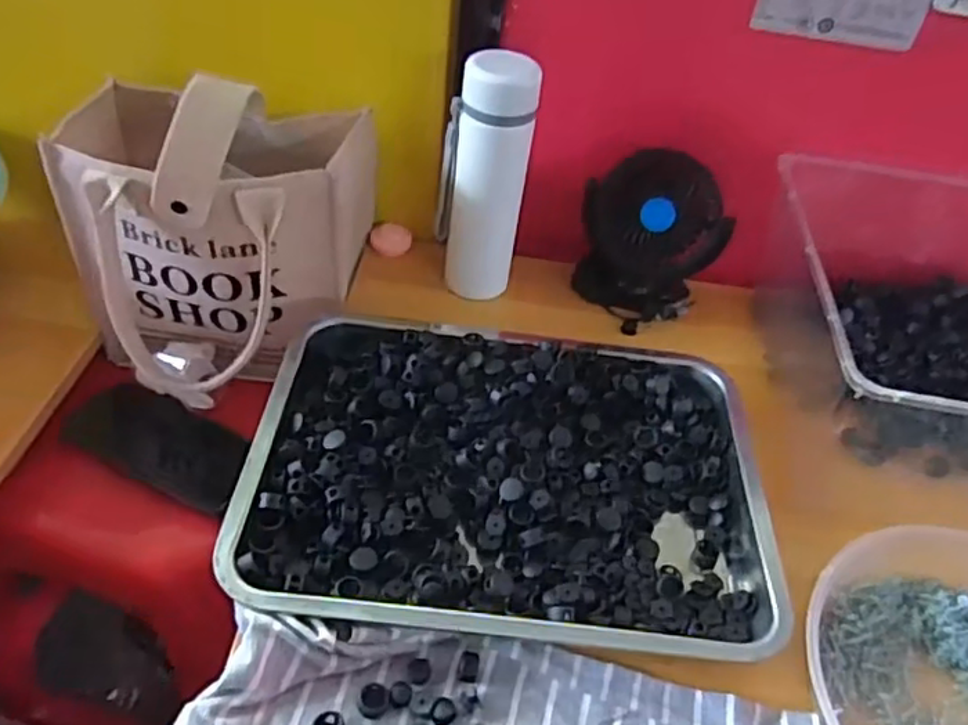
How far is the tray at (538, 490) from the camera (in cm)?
53.9
